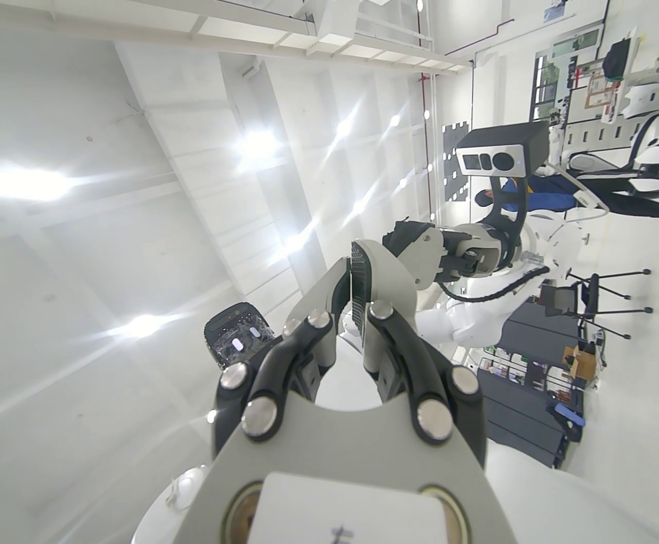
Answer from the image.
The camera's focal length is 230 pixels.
Q1. camera to pixel (579, 117) distance pls
a) 147 cm
b) 236 cm
c) 377 cm
d) 605 cm
A1. b) 236 cm

Q2. camera to the straight roof beams @ (330, 43) distance pls
a) 394 cm
b) 562 cm
A2. a) 394 cm

Q3. camera to pixel (148, 24) distance pls
a) 263 cm
b) 376 cm
c) 185 cm
A3. a) 263 cm

Q4. camera to pixel (126, 70) distance pls
a) 433 cm
b) 683 cm
c) 275 cm
A4. c) 275 cm

